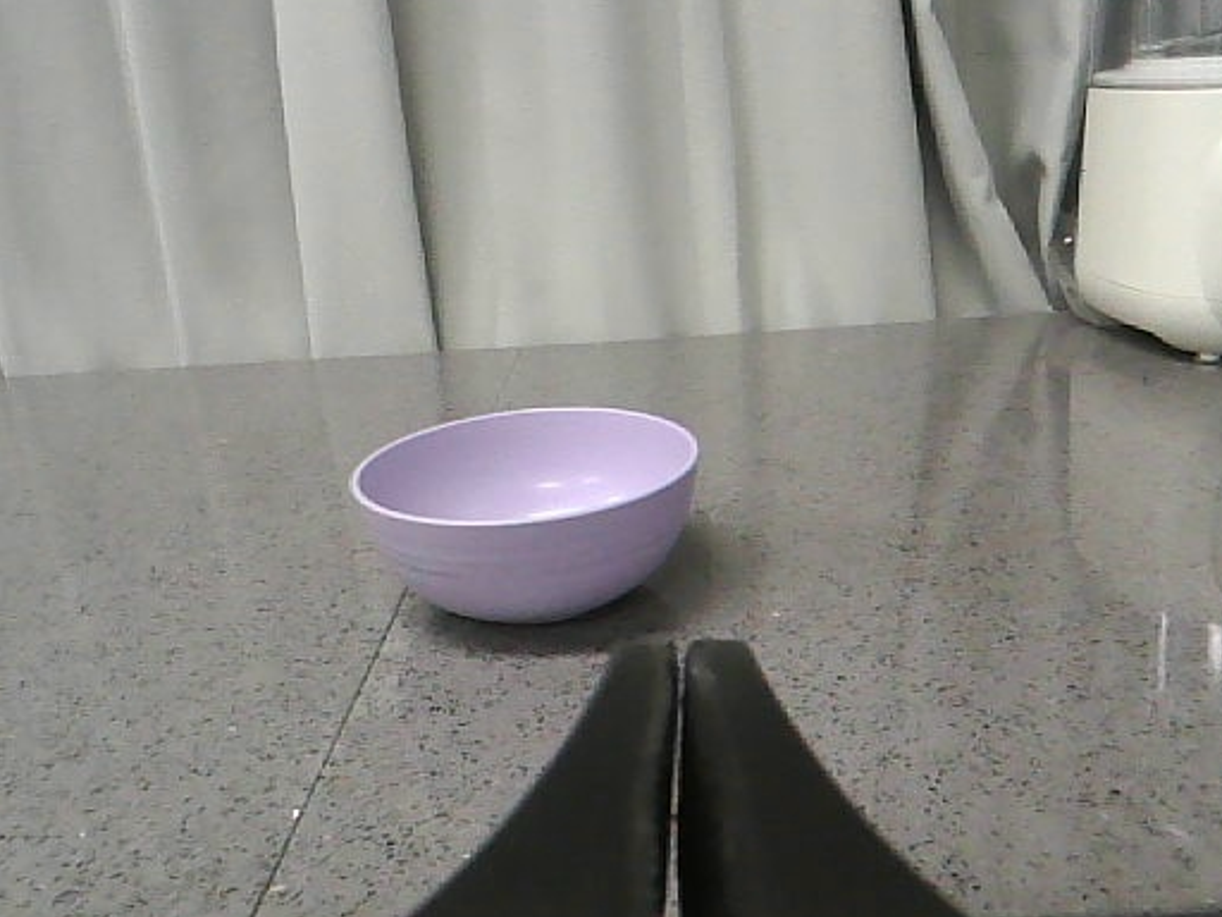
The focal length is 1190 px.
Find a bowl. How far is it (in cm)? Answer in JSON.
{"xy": [559, 531], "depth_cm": 40.4}
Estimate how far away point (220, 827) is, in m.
0.348
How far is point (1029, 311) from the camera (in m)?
0.912
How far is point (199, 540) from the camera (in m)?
0.564
